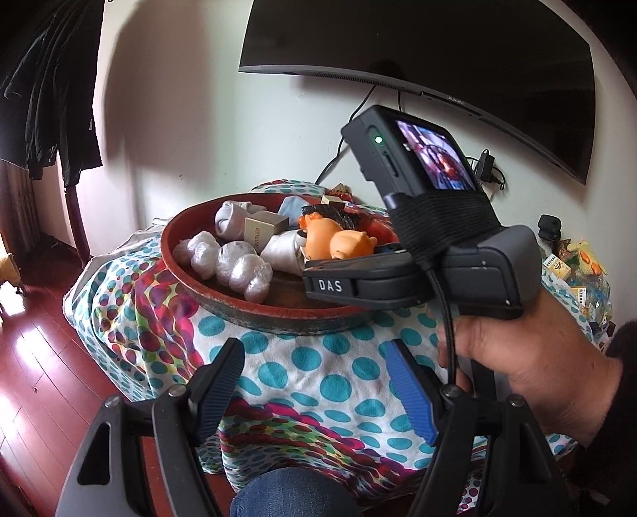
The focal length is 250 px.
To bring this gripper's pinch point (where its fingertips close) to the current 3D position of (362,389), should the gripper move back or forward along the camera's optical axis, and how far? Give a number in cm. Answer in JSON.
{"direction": "forward", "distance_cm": 4.9}

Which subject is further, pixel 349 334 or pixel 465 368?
pixel 349 334

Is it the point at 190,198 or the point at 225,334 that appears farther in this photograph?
the point at 190,198

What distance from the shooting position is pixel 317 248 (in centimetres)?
22.4

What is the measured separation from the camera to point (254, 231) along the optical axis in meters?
0.309

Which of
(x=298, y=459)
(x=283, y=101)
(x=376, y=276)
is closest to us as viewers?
(x=376, y=276)

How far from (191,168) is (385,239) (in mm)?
648

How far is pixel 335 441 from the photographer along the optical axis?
0.247 m

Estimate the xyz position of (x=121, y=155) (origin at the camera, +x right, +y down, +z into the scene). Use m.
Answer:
(-0.782, -0.485, 0.671)

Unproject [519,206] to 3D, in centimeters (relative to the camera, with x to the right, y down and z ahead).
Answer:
(60.0, -19.9, 50.6)

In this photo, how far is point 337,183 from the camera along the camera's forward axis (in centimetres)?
61.5

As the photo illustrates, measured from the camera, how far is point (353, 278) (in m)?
0.124

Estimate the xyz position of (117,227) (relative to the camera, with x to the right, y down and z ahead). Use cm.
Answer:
(-92.8, -22.4, 86.6)

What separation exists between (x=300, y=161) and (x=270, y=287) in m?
0.458

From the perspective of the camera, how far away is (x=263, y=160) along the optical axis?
617 mm

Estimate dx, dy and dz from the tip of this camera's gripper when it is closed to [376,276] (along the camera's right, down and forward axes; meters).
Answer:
(0.029, -0.034, -0.020)

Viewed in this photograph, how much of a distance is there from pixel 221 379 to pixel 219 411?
14 millimetres

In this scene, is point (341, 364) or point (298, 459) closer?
point (341, 364)

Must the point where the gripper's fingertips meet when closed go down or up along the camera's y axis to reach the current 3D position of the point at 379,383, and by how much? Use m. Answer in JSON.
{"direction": "down", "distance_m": 0.055}

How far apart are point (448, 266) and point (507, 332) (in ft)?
0.128

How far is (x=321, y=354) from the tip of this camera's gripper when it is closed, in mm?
80

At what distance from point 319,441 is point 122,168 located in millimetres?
1119

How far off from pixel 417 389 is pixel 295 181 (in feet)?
1.954

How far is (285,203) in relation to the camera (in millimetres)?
394

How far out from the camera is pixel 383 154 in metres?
0.106

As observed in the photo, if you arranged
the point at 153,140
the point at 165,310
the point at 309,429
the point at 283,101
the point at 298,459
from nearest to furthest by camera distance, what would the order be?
the point at 165,310 < the point at 309,429 < the point at 298,459 < the point at 283,101 < the point at 153,140

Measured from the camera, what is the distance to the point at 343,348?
8.37 inches
